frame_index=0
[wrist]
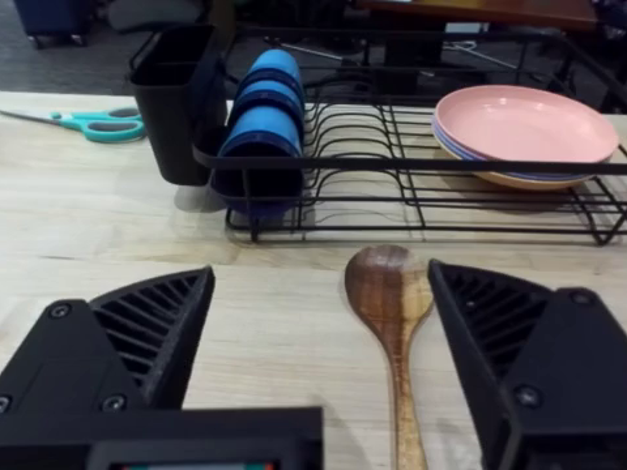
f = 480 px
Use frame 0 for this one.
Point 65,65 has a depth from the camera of 2969 mm.
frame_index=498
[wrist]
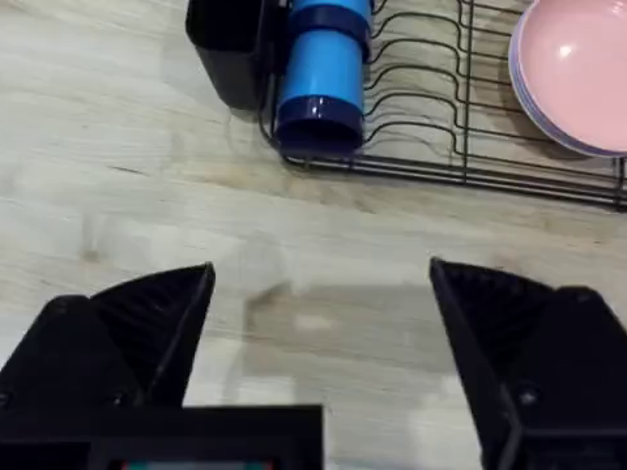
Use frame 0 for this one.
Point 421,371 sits 331 mm from the camera.
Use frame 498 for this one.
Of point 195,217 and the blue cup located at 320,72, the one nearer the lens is the blue cup located at 320,72.
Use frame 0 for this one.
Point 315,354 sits 340 mm from the camera.
